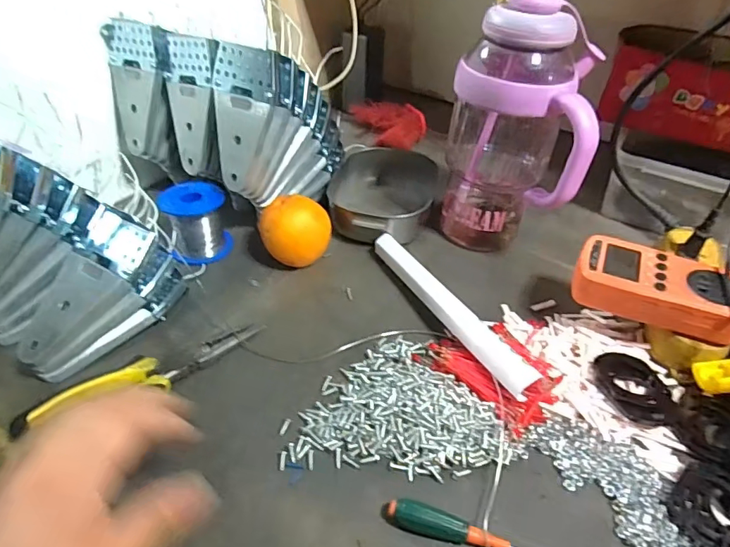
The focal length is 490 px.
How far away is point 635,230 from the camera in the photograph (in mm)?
593

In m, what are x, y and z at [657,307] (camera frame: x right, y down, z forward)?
(0.234, 0.027, 0.390)

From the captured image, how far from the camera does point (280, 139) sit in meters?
0.49

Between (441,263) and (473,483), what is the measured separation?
24.0 centimetres

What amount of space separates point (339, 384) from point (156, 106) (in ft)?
1.20

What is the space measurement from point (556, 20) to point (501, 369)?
301 mm

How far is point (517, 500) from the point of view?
0.33 metres

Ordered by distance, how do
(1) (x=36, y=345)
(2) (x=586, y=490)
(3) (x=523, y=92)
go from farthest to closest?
(3) (x=523, y=92), (1) (x=36, y=345), (2) (x=586, y=490)

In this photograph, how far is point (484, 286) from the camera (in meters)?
0.49

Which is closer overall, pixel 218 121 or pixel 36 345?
pixel 36 345

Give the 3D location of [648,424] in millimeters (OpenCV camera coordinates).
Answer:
(210, 112, 361)

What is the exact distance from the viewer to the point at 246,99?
45.9 centimetres

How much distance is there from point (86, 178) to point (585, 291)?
0.54 metres

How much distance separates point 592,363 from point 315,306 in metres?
0.25

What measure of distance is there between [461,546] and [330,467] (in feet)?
0.33

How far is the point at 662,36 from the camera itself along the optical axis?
58.7 centimetres

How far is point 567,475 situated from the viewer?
0.34m

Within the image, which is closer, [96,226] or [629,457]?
[629,457]

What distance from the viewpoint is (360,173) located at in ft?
2.08

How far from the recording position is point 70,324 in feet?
1.25

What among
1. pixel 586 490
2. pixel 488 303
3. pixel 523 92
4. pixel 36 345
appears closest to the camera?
pixel 586 490

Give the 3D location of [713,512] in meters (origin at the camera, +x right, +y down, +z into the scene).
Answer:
(0.232, 0.159, 0.325)

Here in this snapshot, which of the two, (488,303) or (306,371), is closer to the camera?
(306,371)
